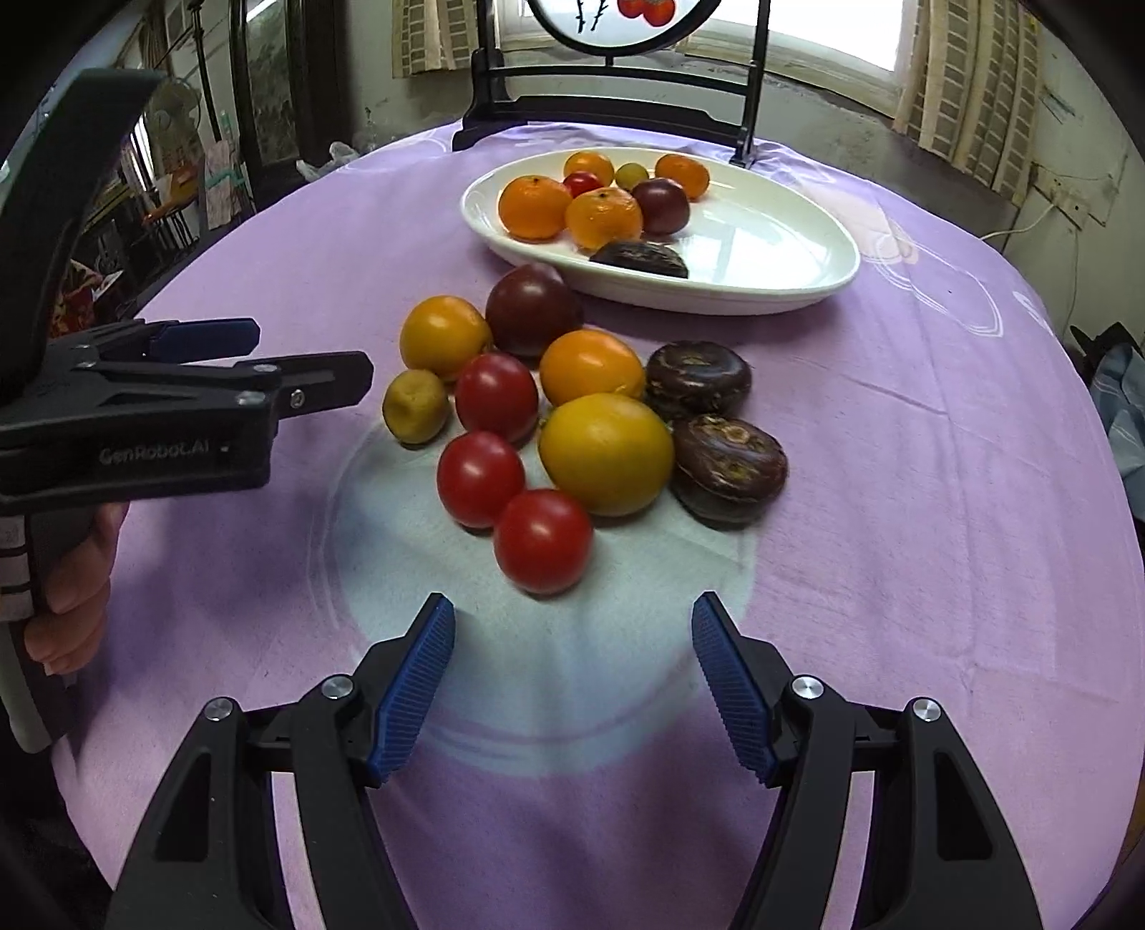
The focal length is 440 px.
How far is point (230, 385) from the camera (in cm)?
7.7
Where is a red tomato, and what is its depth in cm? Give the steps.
Position in the image: (542, 537)
Edge pixels: (520, 587), (566, 494)
Span in the image = sqrt((566 - 520)^2 + (587 - 494)^2) = 104 px
Actual span ≈ 2.8 cm
Distance = focal length * actual span / span in the image = 440 * 2.8 / 104 = 11.8 cm
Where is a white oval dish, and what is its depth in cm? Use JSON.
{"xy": [757, 250], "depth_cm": 24.1}
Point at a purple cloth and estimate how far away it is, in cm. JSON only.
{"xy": [948, 547], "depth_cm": 13.4}
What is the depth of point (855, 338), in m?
0.205
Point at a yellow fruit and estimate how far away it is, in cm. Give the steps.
Position in the image: (606, 450)
Edge pixels: (553, 410), (660, 490)
Span in the image = sqrt((660 - 553)^2 + (490 - 410)^2) = 134 px
Actual span ≈ 4.0 cm
Distance = focal length * actual span / span in the image = 440 * 4.0 / 134 = 13.1 cm
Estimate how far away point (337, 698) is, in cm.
6.9
